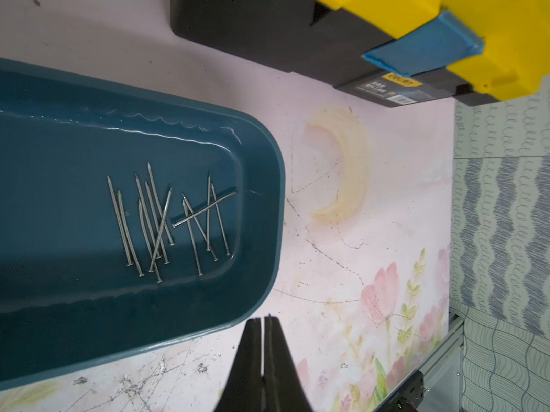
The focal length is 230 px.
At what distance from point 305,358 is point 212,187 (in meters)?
0.272

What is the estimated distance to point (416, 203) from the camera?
0.452 meters

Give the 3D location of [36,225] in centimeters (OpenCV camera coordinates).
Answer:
(-17.8, 1.4, 16.2)

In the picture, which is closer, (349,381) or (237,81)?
(237,81)

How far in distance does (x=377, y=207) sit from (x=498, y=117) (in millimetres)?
353

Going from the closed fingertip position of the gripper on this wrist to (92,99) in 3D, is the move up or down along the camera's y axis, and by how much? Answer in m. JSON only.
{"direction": "up", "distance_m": 0.113}

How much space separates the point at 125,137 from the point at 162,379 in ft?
0.739

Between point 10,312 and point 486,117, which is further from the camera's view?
point 486,117

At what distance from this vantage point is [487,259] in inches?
22.55

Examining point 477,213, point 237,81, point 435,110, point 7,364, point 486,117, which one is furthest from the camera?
point 477,213

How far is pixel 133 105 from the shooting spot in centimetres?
15.0

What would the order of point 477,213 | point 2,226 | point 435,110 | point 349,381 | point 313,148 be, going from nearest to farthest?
point 2,226, point 313,148, point 349,381, point 435,110, point 477,213

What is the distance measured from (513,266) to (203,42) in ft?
2.359

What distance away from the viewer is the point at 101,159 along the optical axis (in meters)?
0.179

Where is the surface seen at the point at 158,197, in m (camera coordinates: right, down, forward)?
(-0.107, -0.007, 0.204)

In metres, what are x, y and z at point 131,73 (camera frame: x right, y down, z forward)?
(-0.120, -0.104, 0.185)

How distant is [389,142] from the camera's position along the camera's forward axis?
1.266 ft

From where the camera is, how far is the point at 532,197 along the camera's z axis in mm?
487

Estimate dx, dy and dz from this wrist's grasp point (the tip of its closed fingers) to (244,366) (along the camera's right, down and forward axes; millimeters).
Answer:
(-3, -4, -27)

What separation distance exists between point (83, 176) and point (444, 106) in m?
0.582

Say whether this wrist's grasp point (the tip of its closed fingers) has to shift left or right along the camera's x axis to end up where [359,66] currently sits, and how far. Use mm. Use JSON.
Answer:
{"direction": "right", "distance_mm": 88}

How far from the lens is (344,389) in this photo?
40.4 centimetres

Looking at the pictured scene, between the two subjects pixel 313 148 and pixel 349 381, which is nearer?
pixel 313 148

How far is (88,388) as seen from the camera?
0.198 m

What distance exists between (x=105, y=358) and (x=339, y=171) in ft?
1.007

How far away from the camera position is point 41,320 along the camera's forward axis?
0.521ft

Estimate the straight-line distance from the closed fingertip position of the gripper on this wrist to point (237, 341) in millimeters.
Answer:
212
